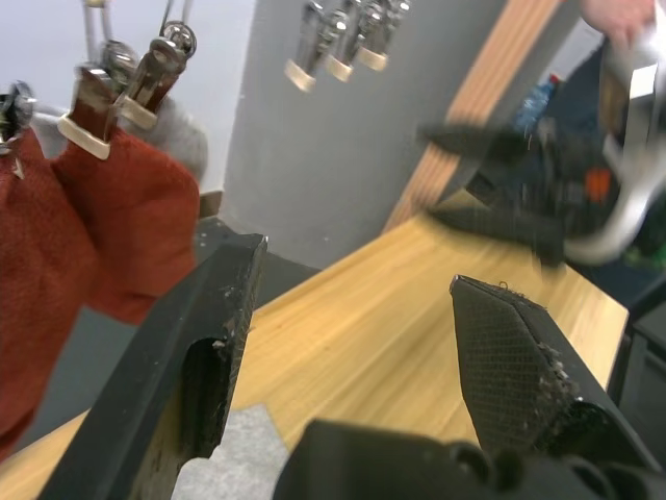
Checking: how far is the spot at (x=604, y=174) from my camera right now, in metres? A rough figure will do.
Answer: 0.19
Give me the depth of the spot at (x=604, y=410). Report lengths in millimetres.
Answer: 59
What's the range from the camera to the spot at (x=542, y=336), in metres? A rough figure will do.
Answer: 0.07
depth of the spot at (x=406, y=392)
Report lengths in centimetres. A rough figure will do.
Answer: 36
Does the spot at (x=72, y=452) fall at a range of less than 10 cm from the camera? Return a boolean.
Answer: true
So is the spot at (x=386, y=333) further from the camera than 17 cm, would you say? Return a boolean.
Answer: true
